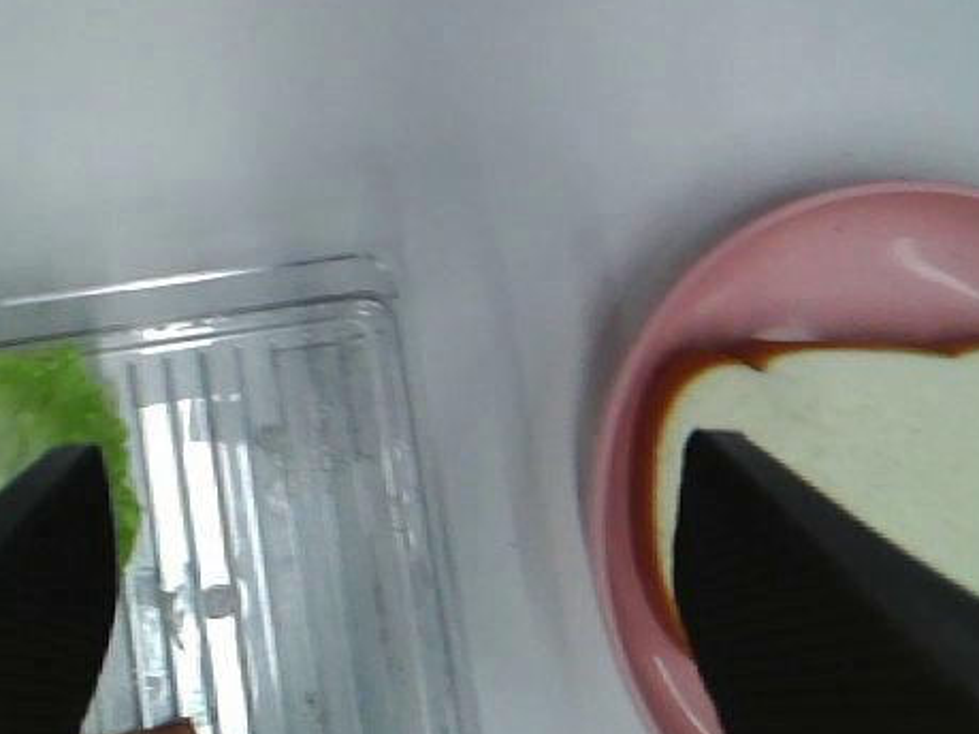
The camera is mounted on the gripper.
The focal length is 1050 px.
<question>How much more must the gripper move forward for its fingers to be level with the bread at (x=939, y=447)? A rough figure will do. Don't use digits.</question>
<answer>One hundred sixty-nine millimetres.</answer>
<question>How far must I push the gripper forward so the fingertips line up with the plate at (x=884, y=261)? A rough figure will do. Don't use digits.</question>
<answer>Two hundred eleven millimetres.</answer>
<question>Compute the lateral displacement of the bread at (x=939, y=447) from the center of the fingertips. A rough figure will do. Don't use digits.</question>
<answer>Right: one hundred sixty-six millimetres.</answer>
<question>Lateral shift needed to align the end effector with the plate at (x=884, y=261)? A rough figure will do. Don't use digits.</question>
<answer>Right: one hundred sixty-two millimetres.</answer>
